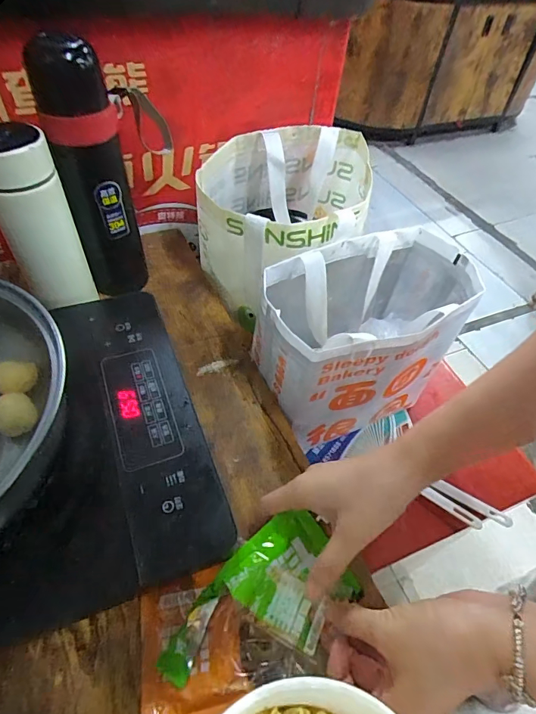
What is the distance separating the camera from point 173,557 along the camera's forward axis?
0.971 ft

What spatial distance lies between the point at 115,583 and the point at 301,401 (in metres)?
0.21

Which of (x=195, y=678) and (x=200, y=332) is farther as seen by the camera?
(x=200, y=332)

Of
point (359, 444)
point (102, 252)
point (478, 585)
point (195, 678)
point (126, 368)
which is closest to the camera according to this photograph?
point (195, 678)

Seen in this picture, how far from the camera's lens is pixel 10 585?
27.4 centimetres

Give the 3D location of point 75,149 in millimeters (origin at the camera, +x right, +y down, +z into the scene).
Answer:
(-174, -187, 380)

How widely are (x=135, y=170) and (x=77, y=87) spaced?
15.9 cm

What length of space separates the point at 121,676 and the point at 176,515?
116 millimetres

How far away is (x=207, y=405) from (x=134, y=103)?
32.2 cm

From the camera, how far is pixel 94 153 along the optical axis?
0.39m

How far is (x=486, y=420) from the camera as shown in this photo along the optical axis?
0.915 ft

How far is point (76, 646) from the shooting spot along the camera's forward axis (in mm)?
302

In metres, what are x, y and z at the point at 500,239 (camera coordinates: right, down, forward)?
(1.018, -0.515, 1.844)

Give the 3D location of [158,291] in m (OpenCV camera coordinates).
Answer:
(-0.136, -0.082, 0.525)

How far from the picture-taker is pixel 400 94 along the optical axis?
244.7 centimetres

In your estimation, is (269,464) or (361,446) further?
(361,446)

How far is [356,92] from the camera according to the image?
7.708 feet

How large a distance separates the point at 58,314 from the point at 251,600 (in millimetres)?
312

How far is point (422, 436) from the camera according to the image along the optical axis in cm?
28.7

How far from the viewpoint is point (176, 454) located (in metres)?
0.33

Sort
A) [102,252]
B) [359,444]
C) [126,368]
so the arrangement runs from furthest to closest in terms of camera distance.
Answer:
[359,444] > [102,252] > [126,368]

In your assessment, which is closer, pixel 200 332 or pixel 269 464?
pixel 269 464

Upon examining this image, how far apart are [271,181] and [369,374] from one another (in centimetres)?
32.9
